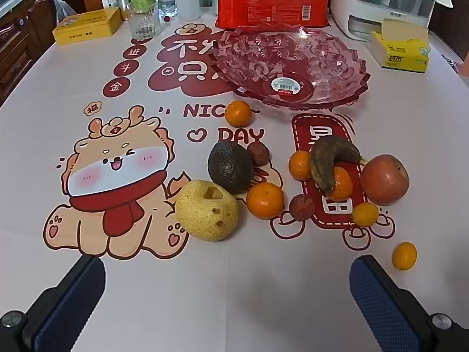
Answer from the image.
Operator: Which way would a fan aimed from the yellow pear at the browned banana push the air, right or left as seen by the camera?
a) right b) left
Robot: a
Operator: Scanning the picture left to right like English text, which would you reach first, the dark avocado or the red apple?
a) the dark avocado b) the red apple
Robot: a
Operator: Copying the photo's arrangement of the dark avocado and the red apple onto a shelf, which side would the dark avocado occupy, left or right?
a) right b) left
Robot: b
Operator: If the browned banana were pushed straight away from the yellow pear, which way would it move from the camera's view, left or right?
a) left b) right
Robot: b
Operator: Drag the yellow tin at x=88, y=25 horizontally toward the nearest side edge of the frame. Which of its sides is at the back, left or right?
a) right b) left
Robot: a
